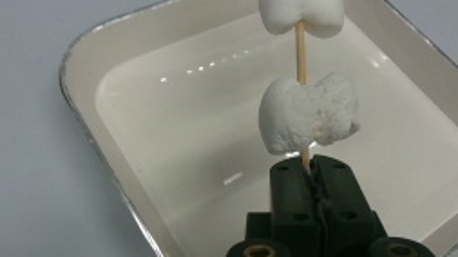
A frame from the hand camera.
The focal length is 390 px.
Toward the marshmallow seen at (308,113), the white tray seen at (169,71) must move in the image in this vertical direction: down.
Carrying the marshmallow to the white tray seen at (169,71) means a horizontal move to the left in the frame.
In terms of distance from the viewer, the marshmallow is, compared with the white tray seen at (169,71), closer.
